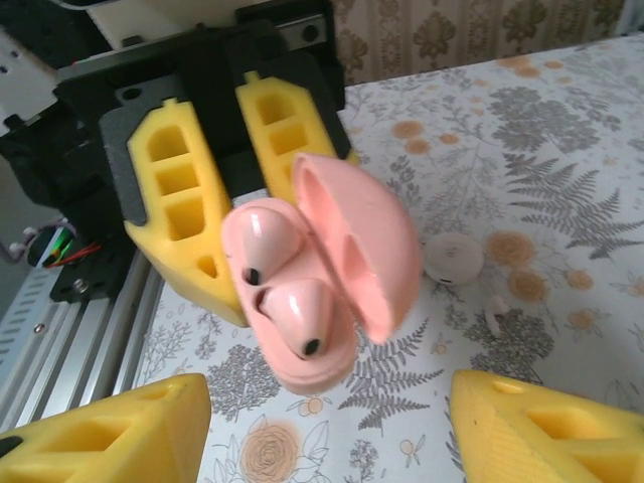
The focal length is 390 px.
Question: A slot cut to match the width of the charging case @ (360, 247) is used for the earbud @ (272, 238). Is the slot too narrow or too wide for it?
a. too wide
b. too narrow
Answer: a

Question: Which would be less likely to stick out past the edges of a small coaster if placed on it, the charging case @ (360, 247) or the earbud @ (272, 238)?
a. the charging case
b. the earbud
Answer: b

